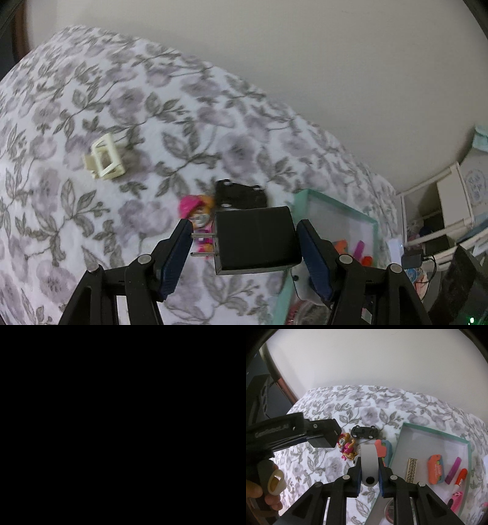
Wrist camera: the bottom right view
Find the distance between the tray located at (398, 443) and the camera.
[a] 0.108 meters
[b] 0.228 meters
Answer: b
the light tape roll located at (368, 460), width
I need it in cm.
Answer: 1.9 centimeters.
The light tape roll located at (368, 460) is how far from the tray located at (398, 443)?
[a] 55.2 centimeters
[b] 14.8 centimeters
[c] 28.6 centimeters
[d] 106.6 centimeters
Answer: b
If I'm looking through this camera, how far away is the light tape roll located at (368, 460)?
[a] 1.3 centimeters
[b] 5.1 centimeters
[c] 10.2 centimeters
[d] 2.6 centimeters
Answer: c
